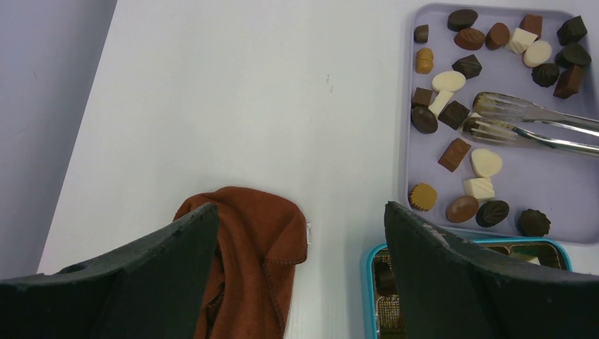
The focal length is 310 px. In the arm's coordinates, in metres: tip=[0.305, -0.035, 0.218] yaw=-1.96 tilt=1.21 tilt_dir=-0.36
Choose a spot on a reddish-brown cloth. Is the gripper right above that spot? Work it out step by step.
Reddish-brown cloth: pixel (263, 245)
Going straight down, the gripper lands at: (314, 245)
Error right in the picture ≈ -0.057 m
Error up in the picture ≈ 0.000 m
Picture right, in the arm's axes = (cos(yaw), sin(yaw)) = (cos(-1.96), sin(-1.96)) = (-0.379, -0.925)
Picture up, in the arm's axes = (-sin(yaw), cos(yaw)) = (0.925, -0.379)
Move = error right × picture right + error up × picture up = -0.057 × (-0.379, -0.925) + 0.000 × (0.925, -0.379) = (0.022, 0.053) m
Goal = tip + move = (0.305, -0.035) + (0.022, 0.053) = (0.327, 0.018) m
Length of the move = √(0.022² + 0.053²) = 0.057 m
Lined up (within 0.02 m)? 0.057 ≥ 0.02, so no
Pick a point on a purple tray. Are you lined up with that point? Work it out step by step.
Purple tray: pixel (545, 181)
Going straight down, the gripper lands at: (314, 245)
Error right in the picture ≈ 0.266 m
Error up in the picture ≈ 0.067 m
Picture right, in the arm's axes = (cos(yaw), sin(yaw)) = (cos(-1.96), sin(-1.96)) = (-0.379, -0.925)
Picture up, in the arm's axes = (-sin(yaw), cos(yaw)) = (0.925, -0.379)
Move = error right × picture right + error up × picture up = 0.266 × (-0.379, -0.925) + 0.067 × (0.925, -0.379) = (-0.039, -0.271) m
Goal = tip + move = (0.305, -0.035) + (-0.039, -0.271) = (0.266, -0.306) m
Length of the move = √((-0.039)² + (-0.271)²) = 0.274 m
Lined up (within 0.02 m)? 0.274 ≥ 0.02, so no
